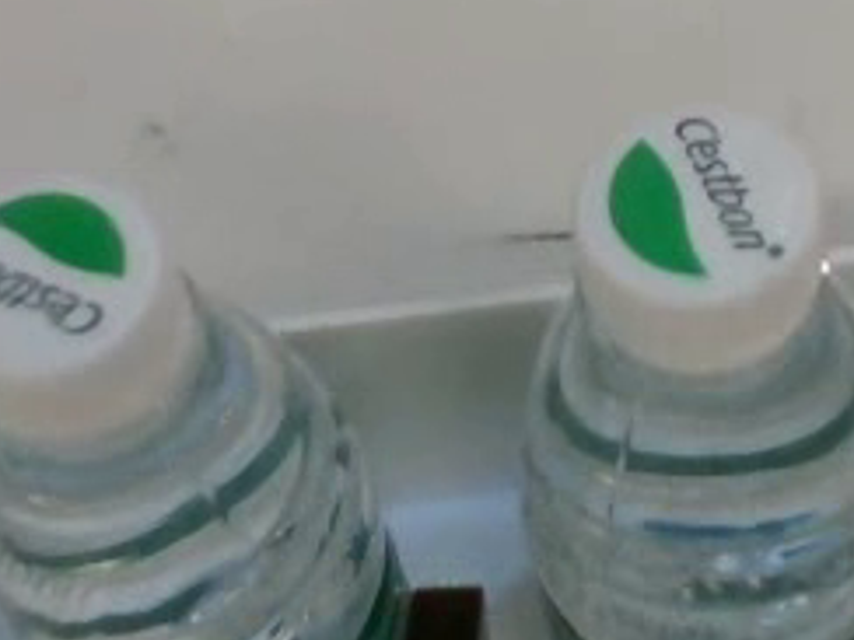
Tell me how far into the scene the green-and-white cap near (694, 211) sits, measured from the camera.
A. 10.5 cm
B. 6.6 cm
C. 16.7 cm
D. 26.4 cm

D. 26.4 cm

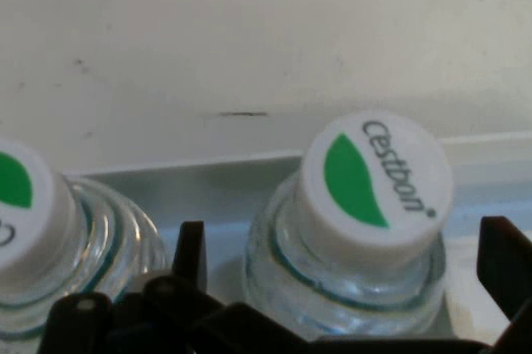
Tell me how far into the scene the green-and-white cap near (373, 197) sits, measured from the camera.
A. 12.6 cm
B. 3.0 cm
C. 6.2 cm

A. 12.6 cm

